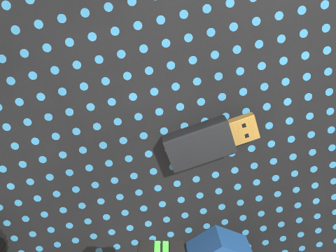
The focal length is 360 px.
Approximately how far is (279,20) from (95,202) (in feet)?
0.390

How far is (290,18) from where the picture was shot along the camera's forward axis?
15.0cm

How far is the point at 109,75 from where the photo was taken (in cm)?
15.3

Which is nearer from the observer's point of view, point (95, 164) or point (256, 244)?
point (95, 164)

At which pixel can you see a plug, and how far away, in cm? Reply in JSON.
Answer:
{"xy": [208, 140], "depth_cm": 15.8}

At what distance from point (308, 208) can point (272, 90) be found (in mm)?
70

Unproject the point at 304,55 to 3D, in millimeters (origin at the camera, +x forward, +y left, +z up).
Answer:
(156, -59, 31)

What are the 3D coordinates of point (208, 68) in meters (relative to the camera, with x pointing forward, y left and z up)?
(0.155, -0.017, 0.025)

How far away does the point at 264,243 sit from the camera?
0.194 m

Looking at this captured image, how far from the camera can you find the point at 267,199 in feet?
0.600

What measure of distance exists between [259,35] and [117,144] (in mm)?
79

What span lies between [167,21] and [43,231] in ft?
0.393

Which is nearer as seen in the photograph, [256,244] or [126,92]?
[126,92]

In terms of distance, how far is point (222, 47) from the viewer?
152 millimetres

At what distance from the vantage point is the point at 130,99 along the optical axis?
15.8 centimetres

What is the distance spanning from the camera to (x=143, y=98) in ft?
0.518

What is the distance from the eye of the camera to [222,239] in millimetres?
176
